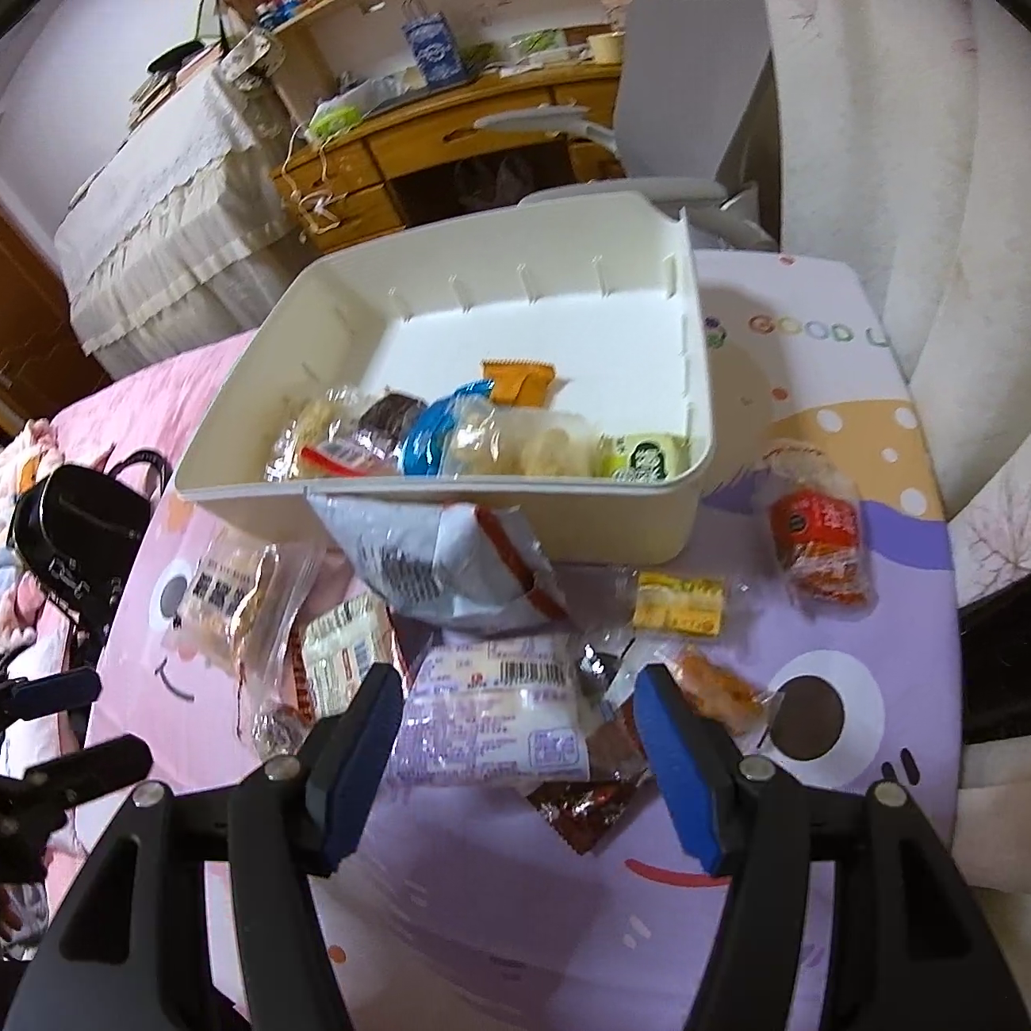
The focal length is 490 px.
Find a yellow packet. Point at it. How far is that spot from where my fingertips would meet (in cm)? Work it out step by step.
Where the fingertips would meet: at (522, 679), depth ≈ 12.9 cm
Yellow packet: at (668, 603), depth ≈ 21.4 cm
Ahead = object depth - fingertip depth = 21.4 - 12.9 = 8.5 cm
Right of the fingertips ≈ 6.7 cm
Down from the fingertips ≈ -1.0 cm
Straight-line distance = sqrt(ahead^2 + right^2 + down^2) = sqrt(8.5^2 + 6.7^2 + (-1.0)^2) = 10.9 cm
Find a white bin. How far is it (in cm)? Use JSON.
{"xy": [580, 284], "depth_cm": 34.2}
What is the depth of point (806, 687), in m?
0.193
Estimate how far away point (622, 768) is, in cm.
18.9
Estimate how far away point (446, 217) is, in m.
1.289
